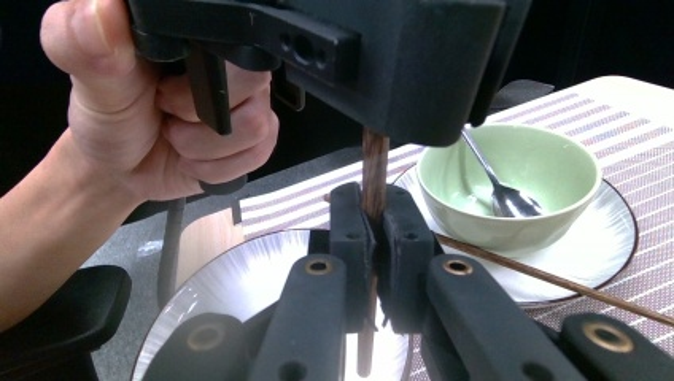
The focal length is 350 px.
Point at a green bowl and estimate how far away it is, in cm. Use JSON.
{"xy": [544, 164], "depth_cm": 27.3}
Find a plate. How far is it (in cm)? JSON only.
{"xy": [588, 256], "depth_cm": 25.4}
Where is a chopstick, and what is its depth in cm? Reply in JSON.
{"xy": [530, 272], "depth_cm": 21.9}
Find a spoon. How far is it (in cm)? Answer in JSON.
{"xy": [514, 203], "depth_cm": 26.7}
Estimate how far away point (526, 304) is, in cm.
22.4
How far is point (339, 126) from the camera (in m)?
1.392
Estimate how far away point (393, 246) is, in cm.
7.9
